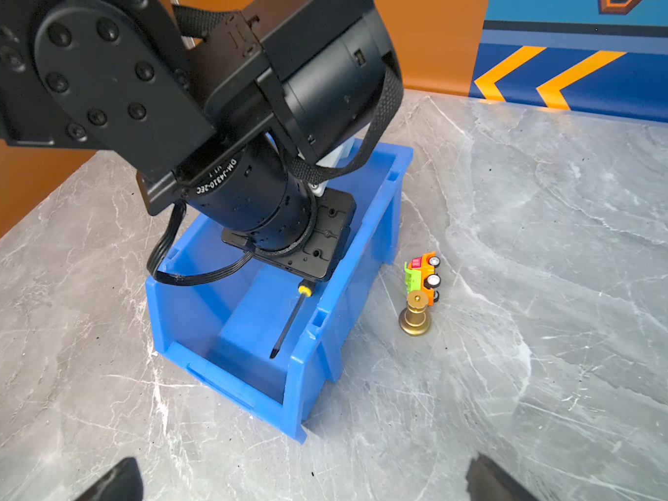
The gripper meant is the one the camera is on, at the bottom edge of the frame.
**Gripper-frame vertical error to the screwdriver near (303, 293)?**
7.7 cm down.

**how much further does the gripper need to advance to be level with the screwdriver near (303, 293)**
24.6 cm.

